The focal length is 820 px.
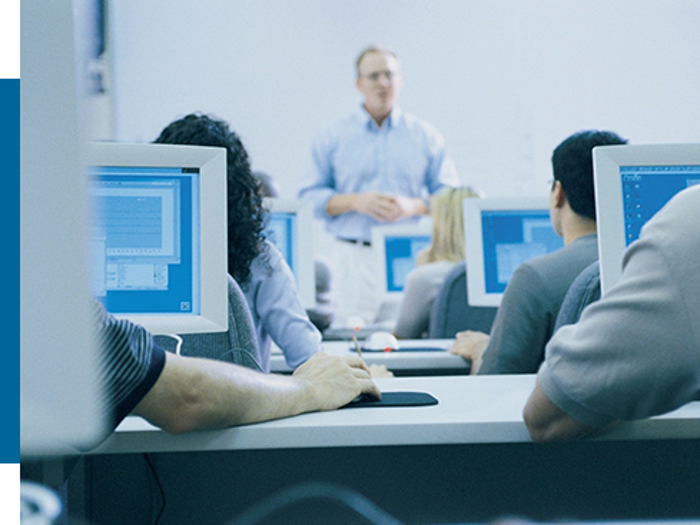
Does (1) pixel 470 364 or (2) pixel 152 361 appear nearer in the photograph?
(2) pixel 152 361

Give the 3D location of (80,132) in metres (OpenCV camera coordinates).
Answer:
(-0.14, -0.07, 0.43)

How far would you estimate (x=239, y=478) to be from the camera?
1.14 metres

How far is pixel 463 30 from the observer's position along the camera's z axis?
569 cm

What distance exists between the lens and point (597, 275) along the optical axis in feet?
4.88

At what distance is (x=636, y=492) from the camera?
114 centimetres

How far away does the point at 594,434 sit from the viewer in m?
0.88

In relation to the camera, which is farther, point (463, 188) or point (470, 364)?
point (463, 188)

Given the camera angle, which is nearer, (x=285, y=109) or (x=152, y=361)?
(x=152, y=361)

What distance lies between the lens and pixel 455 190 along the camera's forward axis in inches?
131

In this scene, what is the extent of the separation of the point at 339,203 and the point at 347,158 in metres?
0.44

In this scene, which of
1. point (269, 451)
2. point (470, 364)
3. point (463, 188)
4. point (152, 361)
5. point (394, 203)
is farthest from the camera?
point (394, 203)

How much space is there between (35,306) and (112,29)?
230 inches

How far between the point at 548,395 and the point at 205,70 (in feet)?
17.0

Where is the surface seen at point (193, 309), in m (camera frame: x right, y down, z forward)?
(-0.24, 0.07, 1.29)

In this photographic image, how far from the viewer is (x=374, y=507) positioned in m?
1.09

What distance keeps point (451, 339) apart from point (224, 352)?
138cm

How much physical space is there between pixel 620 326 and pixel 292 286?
43.6 inches

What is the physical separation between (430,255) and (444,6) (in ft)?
9.72

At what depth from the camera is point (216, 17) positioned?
18.6 feet

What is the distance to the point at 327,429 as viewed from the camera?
0.89m

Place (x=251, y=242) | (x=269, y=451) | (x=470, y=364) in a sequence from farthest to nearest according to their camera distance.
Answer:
(x=470, y=364), (x=251, y=242), (x=269, y=451)

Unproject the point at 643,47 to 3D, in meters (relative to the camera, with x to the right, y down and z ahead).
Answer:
(2.07, -1.51, 5.70)
